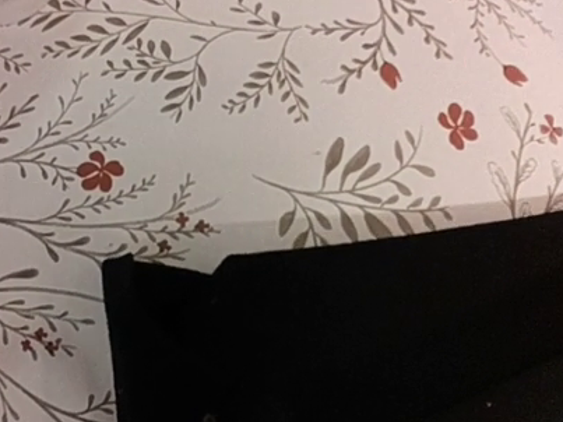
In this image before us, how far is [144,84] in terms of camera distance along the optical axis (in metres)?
0.154

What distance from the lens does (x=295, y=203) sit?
15.3 centimetres

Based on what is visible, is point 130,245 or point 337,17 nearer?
point 130,245

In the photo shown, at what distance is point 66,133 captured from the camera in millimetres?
148

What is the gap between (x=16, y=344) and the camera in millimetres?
133

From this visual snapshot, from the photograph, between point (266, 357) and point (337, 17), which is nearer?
point (266, 357)

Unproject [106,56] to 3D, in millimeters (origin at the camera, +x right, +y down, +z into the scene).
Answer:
(-61, -55, 154)

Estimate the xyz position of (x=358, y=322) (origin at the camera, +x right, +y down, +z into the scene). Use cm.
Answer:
(2.5, 3.5, 14.8)

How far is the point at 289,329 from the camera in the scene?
0.475 ft

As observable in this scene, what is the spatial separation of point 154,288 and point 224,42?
3.47 inches

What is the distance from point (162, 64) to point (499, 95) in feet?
0.421

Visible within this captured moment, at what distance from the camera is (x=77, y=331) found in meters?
0.137

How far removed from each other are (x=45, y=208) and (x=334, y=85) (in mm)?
107

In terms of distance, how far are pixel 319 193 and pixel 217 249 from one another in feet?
0.123

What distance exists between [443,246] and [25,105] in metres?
0.153

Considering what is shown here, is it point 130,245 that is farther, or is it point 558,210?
point 558,210

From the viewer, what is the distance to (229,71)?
0.159 meters

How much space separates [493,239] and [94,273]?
0.136 meters

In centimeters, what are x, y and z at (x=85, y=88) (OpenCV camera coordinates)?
(-6.7, -4.3, 15.1)

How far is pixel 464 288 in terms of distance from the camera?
15.4 centimetres

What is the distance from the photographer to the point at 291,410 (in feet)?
0.462
